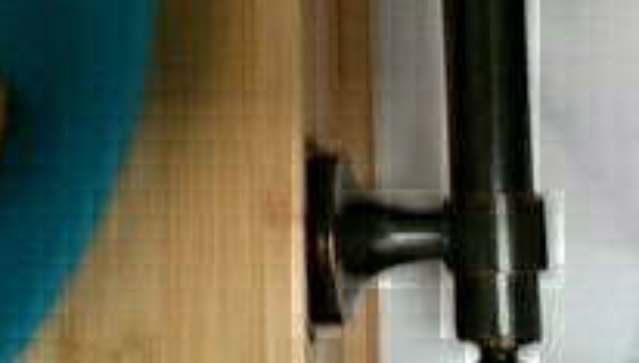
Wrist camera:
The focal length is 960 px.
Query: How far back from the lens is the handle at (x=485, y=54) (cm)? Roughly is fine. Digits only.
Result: 23
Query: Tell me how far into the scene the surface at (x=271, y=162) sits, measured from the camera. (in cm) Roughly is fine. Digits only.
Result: 20
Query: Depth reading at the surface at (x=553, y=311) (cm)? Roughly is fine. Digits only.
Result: 32
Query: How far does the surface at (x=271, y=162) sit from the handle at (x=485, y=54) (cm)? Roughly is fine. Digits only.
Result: 7
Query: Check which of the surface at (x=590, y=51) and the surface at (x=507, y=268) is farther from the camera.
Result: surface at (x=590, y=51)
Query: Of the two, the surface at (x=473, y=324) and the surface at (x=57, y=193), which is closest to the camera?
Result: surface at (x=57, y=193)
